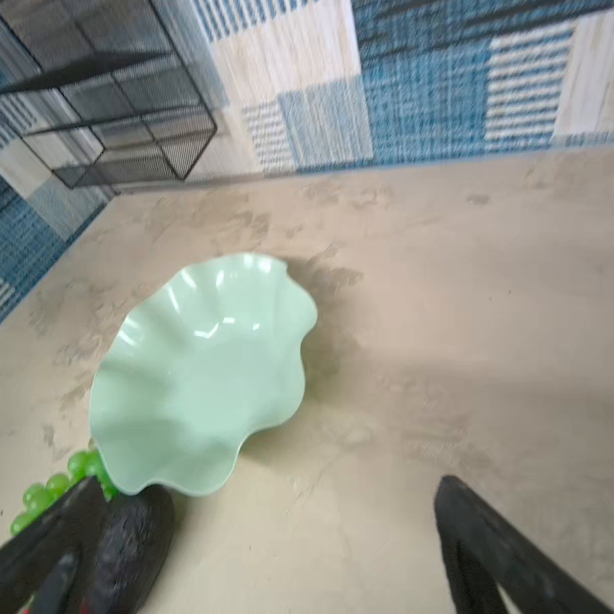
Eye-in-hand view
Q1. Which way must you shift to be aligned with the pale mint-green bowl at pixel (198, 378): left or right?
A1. I'm going with left.

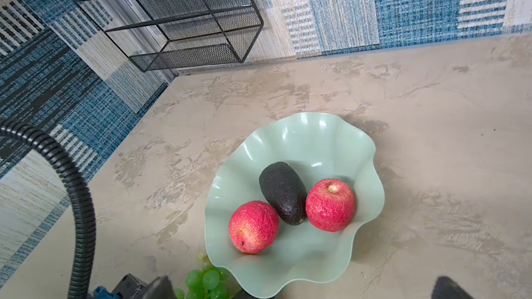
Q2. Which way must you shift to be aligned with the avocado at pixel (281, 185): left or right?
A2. I'm going with left.

